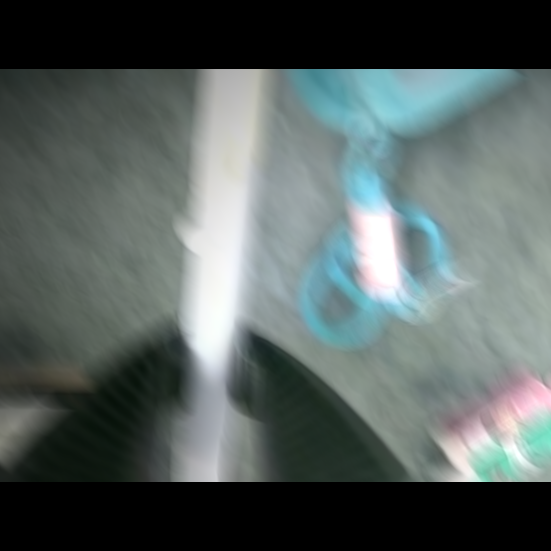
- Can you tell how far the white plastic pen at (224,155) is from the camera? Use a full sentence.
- The distance from the camera to the white plastic pen at (224,155) is 4.3 inches.
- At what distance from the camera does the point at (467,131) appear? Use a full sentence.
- From where the picture was taken, the point at (467,131) is about 9.4 inches away.
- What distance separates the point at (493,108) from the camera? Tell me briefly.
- The point at (493,108) sits 9.4 inches from the camera.
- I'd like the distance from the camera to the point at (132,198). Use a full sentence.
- The picture puts the point at (132,198) at a depth of 8.7 inches.
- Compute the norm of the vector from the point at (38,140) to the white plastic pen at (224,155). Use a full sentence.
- Measured point to point, the point at (38,140) and the white plastic pen at (224,155) are 5.3 inches apart.
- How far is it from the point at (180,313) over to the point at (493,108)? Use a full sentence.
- A string stretched from the point at (180,313) to the point at (493,108) would measure 6.5 inches.
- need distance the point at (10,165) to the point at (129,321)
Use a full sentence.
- The real-world distance between the point at (10,165) and the point at (129,321) is approximately 3.2 inches.
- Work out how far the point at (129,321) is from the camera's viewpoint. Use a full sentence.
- The point at (129,321) appears at a camera distance of 9.3 inches.
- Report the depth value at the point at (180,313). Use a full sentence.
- In camera coordinates, the point at (180,313) has a depth of 9.4 inches.
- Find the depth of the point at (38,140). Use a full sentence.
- From the lens, the point at (38,140) is about 8.3 inches away.
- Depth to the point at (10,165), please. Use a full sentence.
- From where the picture was taken, the point at (10,165) is about 8.3 inches away.
